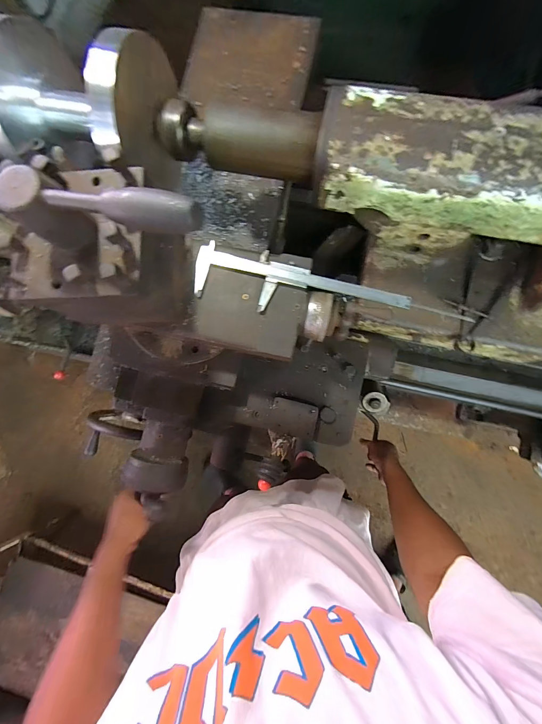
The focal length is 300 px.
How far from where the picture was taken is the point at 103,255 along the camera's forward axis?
0.305 metres

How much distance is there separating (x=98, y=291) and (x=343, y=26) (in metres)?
1.557

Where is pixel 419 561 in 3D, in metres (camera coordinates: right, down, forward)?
(0.215, 0.290, 0.433)

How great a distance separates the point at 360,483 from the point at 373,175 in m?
1.284

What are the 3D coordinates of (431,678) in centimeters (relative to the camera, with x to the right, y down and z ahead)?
(10.5, 20.7, 19.5)

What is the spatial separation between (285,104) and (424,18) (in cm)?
111.8

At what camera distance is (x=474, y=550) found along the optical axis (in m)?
1.276

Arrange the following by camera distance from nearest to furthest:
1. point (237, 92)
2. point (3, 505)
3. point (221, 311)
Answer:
point (221, 311), point (237, 92), point (3, 505)

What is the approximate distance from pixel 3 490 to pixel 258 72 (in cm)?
202.4

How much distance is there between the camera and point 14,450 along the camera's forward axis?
1.548 meters

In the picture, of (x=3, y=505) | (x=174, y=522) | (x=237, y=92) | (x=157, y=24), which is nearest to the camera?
(x=237, y=92)

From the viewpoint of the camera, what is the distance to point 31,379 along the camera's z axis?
5.225 feet

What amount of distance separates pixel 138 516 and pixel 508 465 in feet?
4.847

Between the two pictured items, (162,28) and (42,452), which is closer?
(42,452)

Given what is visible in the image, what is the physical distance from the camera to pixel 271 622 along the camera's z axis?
254 millimetres

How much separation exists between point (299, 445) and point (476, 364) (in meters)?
0.897

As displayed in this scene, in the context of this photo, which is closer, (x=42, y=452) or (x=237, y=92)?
(x=237, y=92)

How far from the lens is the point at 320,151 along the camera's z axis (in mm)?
308

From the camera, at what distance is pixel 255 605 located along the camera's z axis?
268 millimetres

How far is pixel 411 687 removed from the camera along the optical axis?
19.0 cm

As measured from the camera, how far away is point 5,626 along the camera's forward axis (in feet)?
3.622

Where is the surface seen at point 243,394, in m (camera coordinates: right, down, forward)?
(-0.048, 0.056, 0.514)

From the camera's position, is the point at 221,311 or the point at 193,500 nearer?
the point at 221,311
